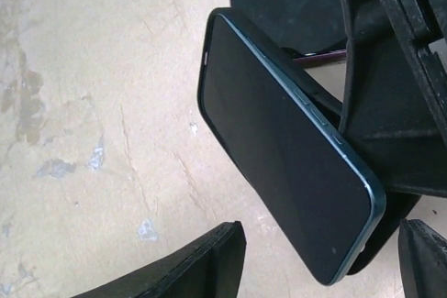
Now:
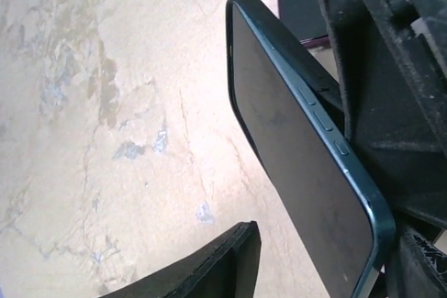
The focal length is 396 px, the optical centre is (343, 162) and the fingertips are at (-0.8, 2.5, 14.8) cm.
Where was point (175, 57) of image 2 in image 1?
[117, 73]
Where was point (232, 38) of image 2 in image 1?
[209, 47]
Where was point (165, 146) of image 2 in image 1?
[102, 163]
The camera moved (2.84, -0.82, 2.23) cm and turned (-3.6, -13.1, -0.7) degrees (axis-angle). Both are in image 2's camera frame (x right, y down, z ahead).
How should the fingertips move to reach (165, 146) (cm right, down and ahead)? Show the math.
In image 1: (102, 163)
Lens distortion: small
With the camera's turn undone = (102, 163) rotated by (3.6, 13.1, 0.7) degrees = (212, 137)
Shift in x = 212 - 165 = 47 px
Pixels from centre = 212 - 343 = -131 px
Depth = (focal length * move right - pixels from centre * move ahead) / shift = (396 * 2.84 - (-131) * 2.23) / 47 = (1124.64 - (-292.13)) / 47 = 1416.77 / 47 = 30.1 cm
Right of the camera = (x - centre x) * depth / focal length = (165 - 343) * 30.1 / 396 = -13.5 cm
Down from the camera = (y - centre y) * depth / focal length = (146 - 162) * 30.1 / 396 = -1.2 cm
From the fingertips = (right, down, depth) - fingertips = (-13.5, -1.2, 30.1) - (-0.8, 2.5, 14.8) = (-12.7, -3.7, 15.3) cm
Is that point where the fingertips would close? no
